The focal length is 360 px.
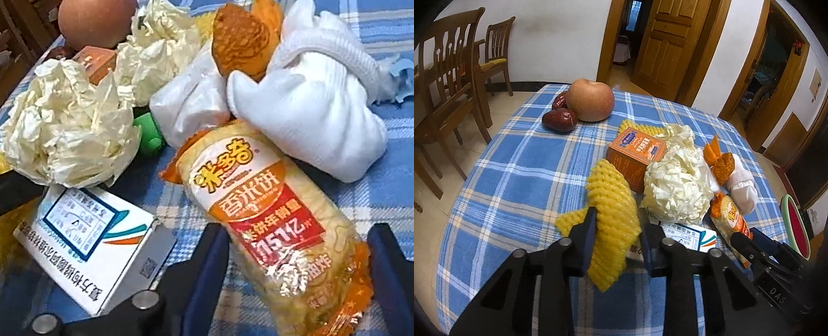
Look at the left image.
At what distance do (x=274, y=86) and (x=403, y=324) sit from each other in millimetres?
81

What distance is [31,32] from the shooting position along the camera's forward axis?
1.205 m

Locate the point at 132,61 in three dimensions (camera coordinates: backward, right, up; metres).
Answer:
(-0.191, -0.043, 0.058)

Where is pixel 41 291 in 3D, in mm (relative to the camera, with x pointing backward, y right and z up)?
(-172, -92, -66)

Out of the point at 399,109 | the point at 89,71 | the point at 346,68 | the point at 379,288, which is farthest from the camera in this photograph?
the point at 89,71

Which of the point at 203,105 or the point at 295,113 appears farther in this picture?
the point at 203,105

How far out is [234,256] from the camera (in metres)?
0.126

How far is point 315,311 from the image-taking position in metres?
0.103

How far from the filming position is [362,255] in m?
0.109

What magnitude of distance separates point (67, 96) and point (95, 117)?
19 millimetres

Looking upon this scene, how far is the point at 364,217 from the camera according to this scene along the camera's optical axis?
128 millimetres

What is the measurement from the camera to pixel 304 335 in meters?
0.103

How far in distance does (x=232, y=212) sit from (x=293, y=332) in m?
0.046

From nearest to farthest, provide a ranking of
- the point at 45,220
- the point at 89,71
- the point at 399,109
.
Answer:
the point at 399,109, the point at 45,220, the point at 89,71

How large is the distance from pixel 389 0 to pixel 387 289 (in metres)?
0.206

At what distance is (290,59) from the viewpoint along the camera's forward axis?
0.127 meters

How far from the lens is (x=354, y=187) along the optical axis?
0.137 meters

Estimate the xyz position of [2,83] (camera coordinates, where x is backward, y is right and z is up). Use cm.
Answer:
(-93.4, -63.0, 23.0)

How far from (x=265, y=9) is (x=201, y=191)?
9.7 cm

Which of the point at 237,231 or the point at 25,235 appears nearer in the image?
the point at 237,231

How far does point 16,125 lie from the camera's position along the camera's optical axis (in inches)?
6.15

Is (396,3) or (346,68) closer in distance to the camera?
(346,68)

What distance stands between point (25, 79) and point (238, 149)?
1.137ft
